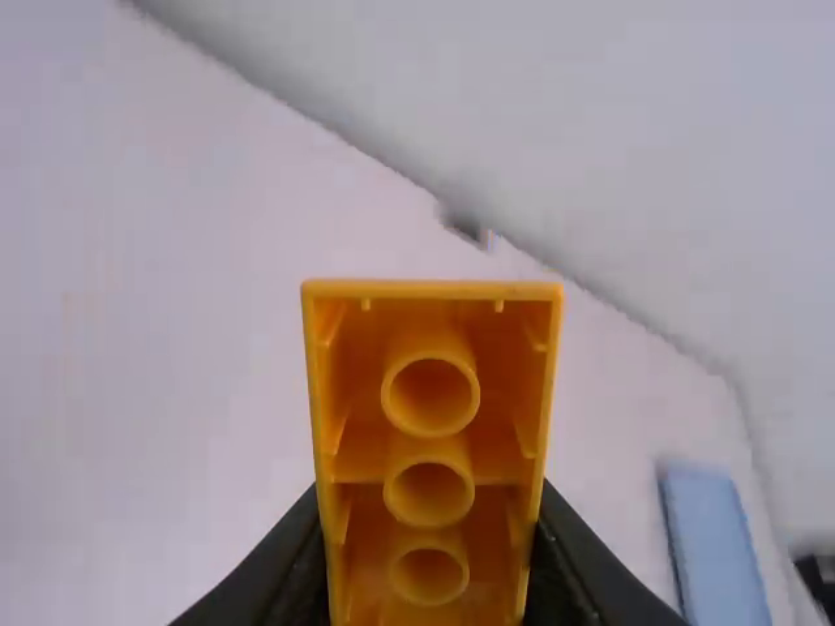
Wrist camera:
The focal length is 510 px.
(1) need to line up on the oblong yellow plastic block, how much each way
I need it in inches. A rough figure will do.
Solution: Right by 0 in, up by 1 in
